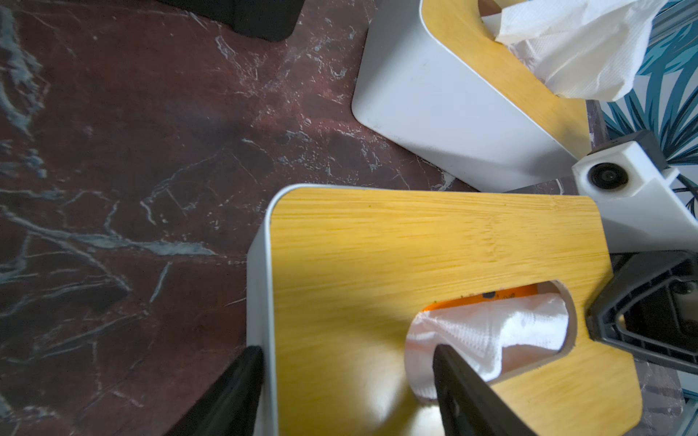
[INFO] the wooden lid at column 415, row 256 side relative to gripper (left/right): right
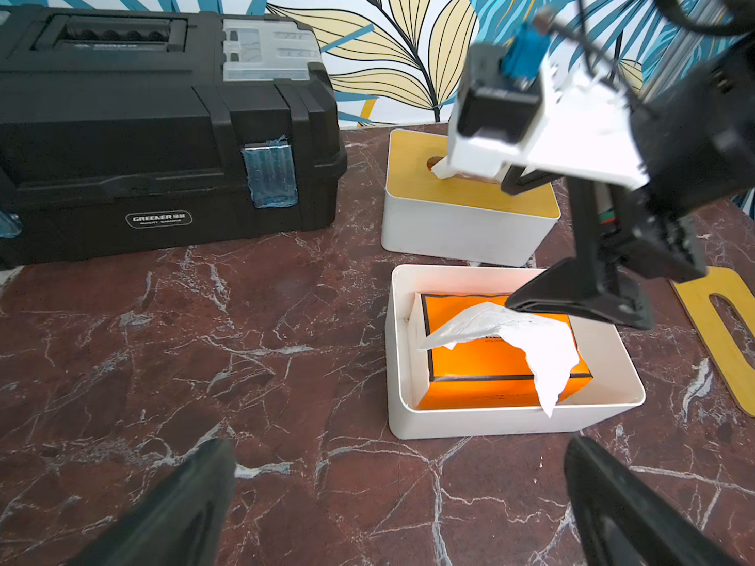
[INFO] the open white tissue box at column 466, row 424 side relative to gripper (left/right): right
